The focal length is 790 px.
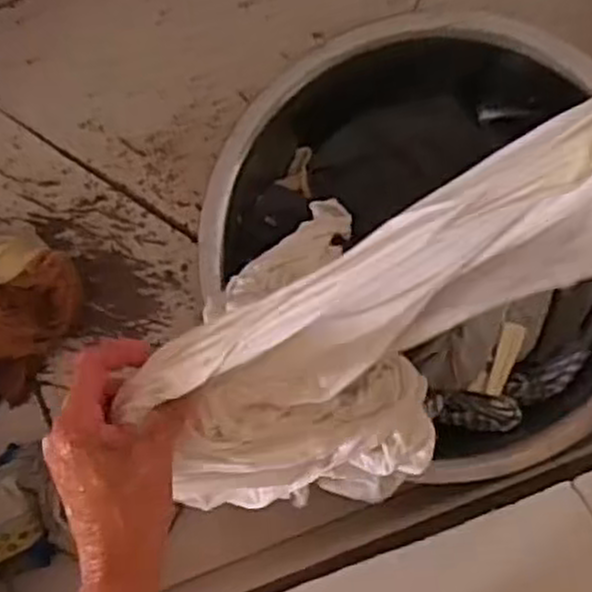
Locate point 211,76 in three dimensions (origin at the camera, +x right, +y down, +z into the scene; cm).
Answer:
(-7.7, -19.6, 73.0)

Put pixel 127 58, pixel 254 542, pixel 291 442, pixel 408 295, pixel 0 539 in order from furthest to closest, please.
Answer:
pixel 127 58 > pixel 254 542 > pixel 0 539 > pixel 291 442 > pixel 408 295

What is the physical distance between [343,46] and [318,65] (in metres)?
0.02

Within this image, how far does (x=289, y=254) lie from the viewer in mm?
584

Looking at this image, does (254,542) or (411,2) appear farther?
(411,2)

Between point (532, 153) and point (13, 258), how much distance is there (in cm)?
47.0

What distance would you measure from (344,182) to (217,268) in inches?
5.16

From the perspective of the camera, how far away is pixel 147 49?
0.73m

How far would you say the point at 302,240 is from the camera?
60.0 cm

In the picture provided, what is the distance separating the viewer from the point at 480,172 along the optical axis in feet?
1.13

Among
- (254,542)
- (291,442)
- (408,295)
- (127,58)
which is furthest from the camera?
(127,58)

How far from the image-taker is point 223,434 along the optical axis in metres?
0.48

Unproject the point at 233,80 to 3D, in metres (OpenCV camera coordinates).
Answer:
(-0.057, -0.191, 0.727)

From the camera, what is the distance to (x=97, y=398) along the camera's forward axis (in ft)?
1.40

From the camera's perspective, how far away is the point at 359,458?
21.70 inches

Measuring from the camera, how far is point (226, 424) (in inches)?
18.92

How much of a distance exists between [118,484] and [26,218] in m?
0.39

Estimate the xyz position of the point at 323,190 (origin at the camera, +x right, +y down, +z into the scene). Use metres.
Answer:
(0.022, -0.086, 0.670)

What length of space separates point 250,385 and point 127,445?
0.09m

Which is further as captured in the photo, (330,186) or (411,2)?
(411,2)

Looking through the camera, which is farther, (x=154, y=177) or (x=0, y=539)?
(x=154, y=177)

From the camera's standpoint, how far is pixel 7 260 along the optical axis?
0.66 metres

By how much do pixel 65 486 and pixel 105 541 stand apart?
40 mm
